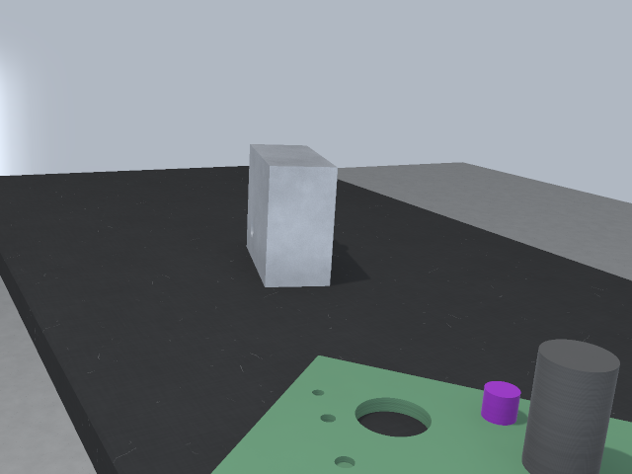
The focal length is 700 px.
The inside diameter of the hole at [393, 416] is 0.042 m.
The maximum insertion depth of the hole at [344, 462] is 0.003 m.
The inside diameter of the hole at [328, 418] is 0.009 m.
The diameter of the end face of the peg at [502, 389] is 0.020 m.
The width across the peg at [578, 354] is 0.036 m.
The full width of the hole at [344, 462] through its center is 0.010 m.
